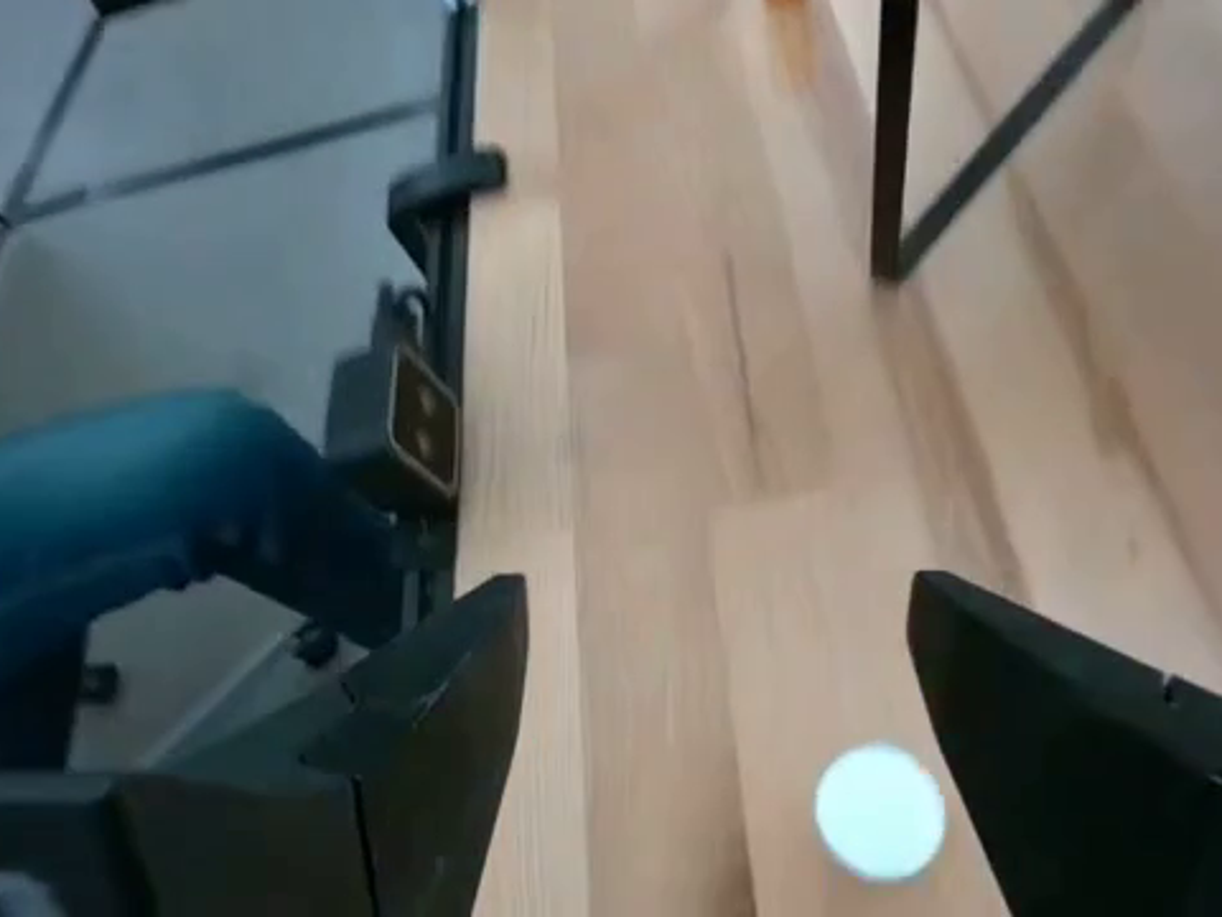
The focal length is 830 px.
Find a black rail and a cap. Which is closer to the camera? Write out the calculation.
Black rail: pixel (449, 276), depth ≈ 36.5 cm
Cap: pixel (882, 813), depth ≈ 16.9 cm
Compare the depths: 16.9 < 36.5
Closer to the camera: cap
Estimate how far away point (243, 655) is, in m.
1.203
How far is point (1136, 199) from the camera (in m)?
0.298
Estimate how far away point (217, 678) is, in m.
1.194
